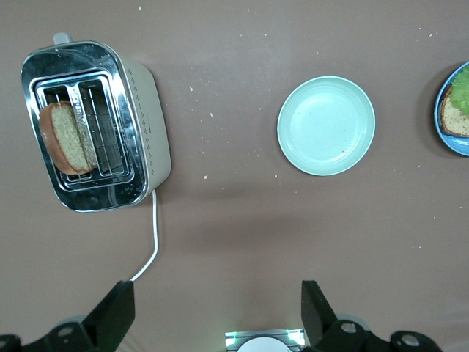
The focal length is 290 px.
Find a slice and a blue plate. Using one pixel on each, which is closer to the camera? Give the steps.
Slice: pixel (66, 137), depth ≈ 39.1 cm
Blue plate: pixel (326, 117), depth ≈ 58.3 cm
Compare the depths: 39.1 < 58.3
Closer to the camera: slice
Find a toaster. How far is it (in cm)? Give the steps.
Pixel: (110, 89)
Edge pixels: (77, 41), (119, 207)
Size in pixels = √((119 − 77)² + (207 − 41)²) = 171 px
Real size ≈ 24.5 cm
Depth = focal length × real size / size in pixels = 290 × 24.5 / 171 = 41.5 cm
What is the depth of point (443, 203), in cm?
62.7
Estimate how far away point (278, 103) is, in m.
0.58
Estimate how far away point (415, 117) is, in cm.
58.8
